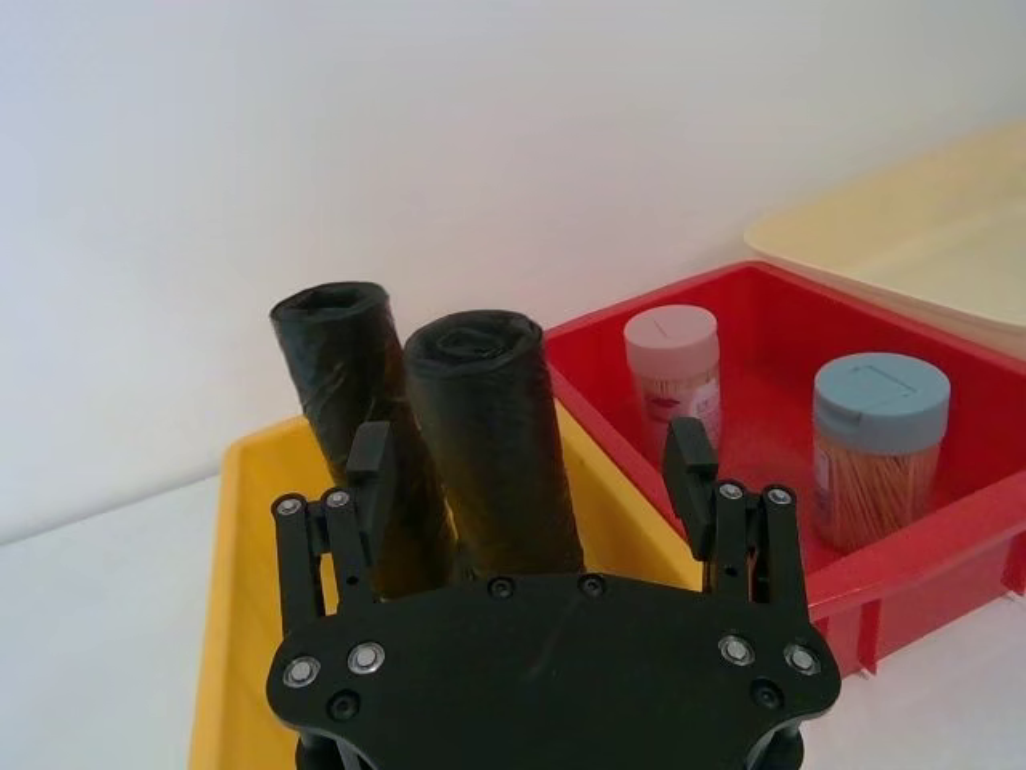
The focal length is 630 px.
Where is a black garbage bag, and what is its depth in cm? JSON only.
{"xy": [478, 389], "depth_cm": 18.5}
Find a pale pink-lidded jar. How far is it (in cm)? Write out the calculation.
Pixel: (670, 337)
Opposite edges: (635, 385), (718, 374)
Size in the image = √((718 - 635)² + (385 - 374)²) = 84 px
Real size ≈ 4.6 cm
Distance = focal length × real size / size in the image = 630 × 4.6 / 84 = 34.5 cm
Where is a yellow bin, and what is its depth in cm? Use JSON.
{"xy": [629, 541], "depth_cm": 25.3}
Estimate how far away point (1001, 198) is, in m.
0.545
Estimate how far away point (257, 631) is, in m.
0.258
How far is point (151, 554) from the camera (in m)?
0.388
